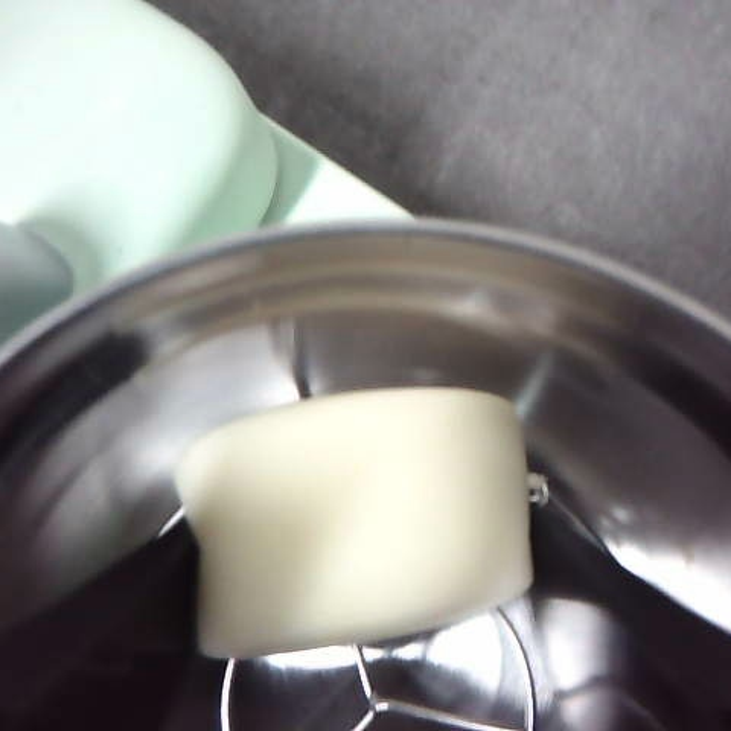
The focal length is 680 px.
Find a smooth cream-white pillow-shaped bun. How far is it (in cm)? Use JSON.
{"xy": [361, 517], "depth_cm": 9.6}
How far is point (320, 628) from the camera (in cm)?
9.3
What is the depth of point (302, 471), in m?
0.10
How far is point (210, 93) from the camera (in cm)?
15.4
